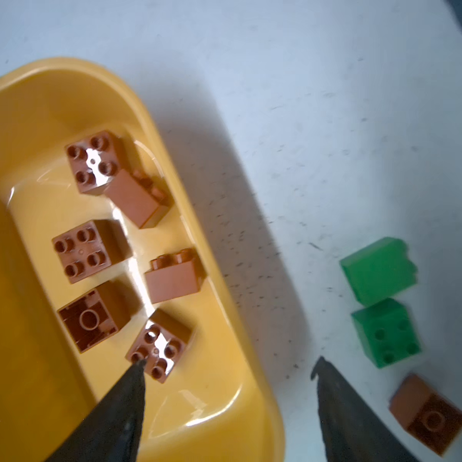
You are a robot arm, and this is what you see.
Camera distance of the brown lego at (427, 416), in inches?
6.9 in

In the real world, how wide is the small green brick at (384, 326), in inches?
1.3 in

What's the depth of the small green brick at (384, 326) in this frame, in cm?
17.3 cm

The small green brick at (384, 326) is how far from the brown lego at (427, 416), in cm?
6.5 cm

